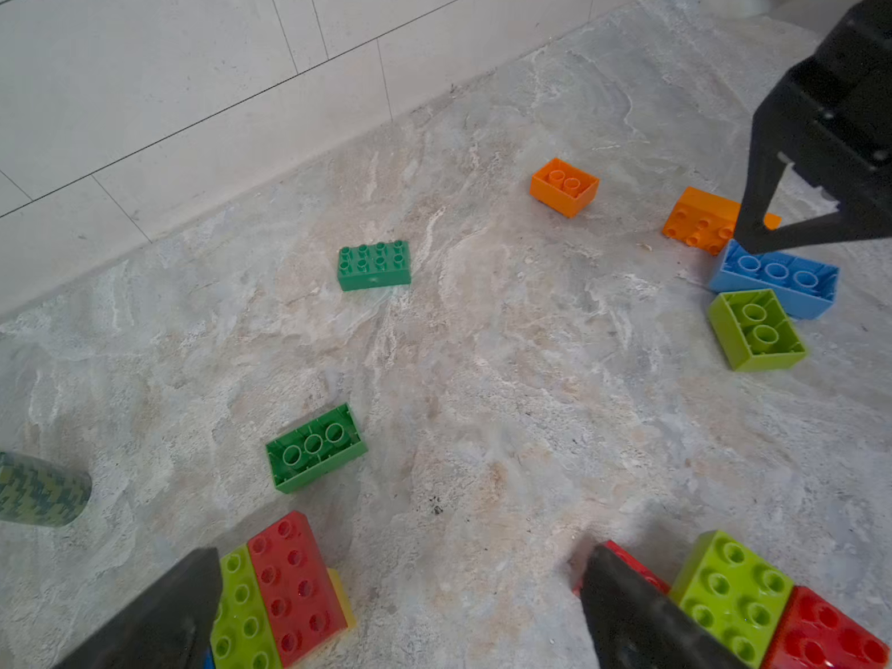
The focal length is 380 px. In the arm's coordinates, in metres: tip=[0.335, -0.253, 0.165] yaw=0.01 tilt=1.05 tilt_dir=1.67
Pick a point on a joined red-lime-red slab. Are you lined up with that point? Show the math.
Joined red-lime-red slab: at (746, 607)
Spot straight below the gripper: (443, 587)
Gap right in the picture ≈ 0.136 m
Gap up in the picture ≈ -0.009 m
Picture right, in the arm's axes = (cos(yaw), sin(yaw)) = (cos(0.01), sin(0.01)) = (1.000, 0.010)
Picture up, in the arm's axes = (-sin(yaw), cos(yaw)) = (-0.010, 1.000)
Move = gap right × picture right + gap up × picture up = 0.136 × (1.000, 0.010) + (-0.009) × (-0.010, 1.000) = (0.136, -0.008) m
New position = tip + move = (0.335, -0.253) + (0.136, -0.008) = (0.471, -0.261) m
Distance to move = √(0.136² + (-0.008)²) = 0.136 m
Lined up (within 0.02 m)? 0.136 ≥ 0.02, so no
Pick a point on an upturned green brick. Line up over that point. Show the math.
Upturned green brick: at (316, 447)
Spot straight below the gripper: (443, 587)
Gap right in the picture ≈ -0.082 m
Gap up in the picture ≈ 0.078 m
Picture right, in the arm's axes = (cos(yaw), sin(yaw)) = (cos(0.01), sin(0.01)) = (1.000, 0.010)
Picture up, in the arm's axes = (-sin(yaw), cos(yaw)) = (-0.010, 1.000)
Move = gap right × picture right + gap up × picture up = -0.082 × (1.000, 0.010) + 0.078 × (-0.010, 1.000) = (-0.083, 0.077) m
New position = tip + move = (0.335, -0.253) + (-0.083, 0.077) = (0.252, -0.176) m
Distance to move = √((-0.083)² + 0.077²) = 0.113 m
Lined up before the move (within 0.02 m)? 0.113 ≥ 0.02, so no
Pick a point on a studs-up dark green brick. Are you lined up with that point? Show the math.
Studs-up dark green brick: at (373, 266)
Spot straight below the gripper: (443, 587)
Gap right in the picture ≈ -0.046 m
Gap up in the picture ≈ 0.219 m
Picture right, in the arm's axes = (cos(yaw), sin(yaw)) = (cos(0.01), sin(0.01)) = (1.000, 0.010)
Picture up, in the arm's axes = (-sin(yaw), cos(yaw)) = (-0.010, 1.000)
Move = gap right × picture right + gap up × picture up = -0.046 × (1.000, 0.010) + 0.219 × (-0.010, 1.000) = (-0.048, 0.219) m
New position = tip + move = (0.335, -0.253) + (-0.048, 0.219) = (0.287, -0.034) m
Distance to move = √((-0.048)² + 0.219²) = 0.224 m
Lined up (within 0.02 m)? 0.224 ≥ 0.02, so no
